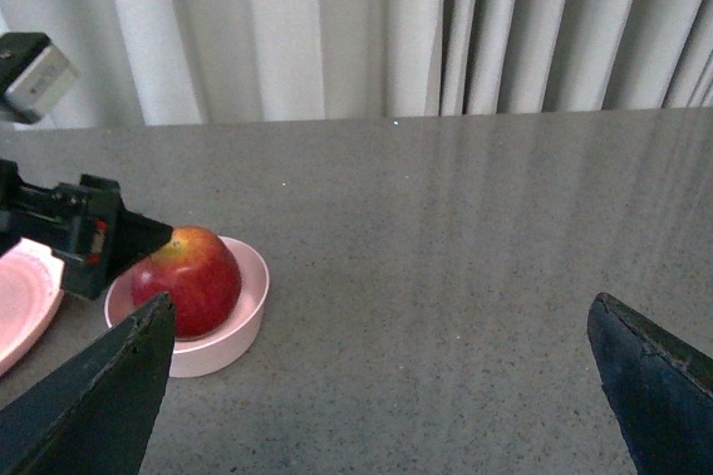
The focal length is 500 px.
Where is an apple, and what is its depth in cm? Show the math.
Pixel: (196, 269)
Endpoints: (157, 251), (225, 320)
Size in the image = √((225 - 157)² + (320 - 251)²) = 97 px
Physical size ≈ 7.1 cm
Depth = focal length · physical size / size in the image = 500 · 7.1 / 97 = 36.6 cm
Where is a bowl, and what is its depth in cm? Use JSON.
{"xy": [198, 357], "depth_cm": 35.4}
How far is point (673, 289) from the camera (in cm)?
43.5
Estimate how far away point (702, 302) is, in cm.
42.2
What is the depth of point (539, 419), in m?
0.332
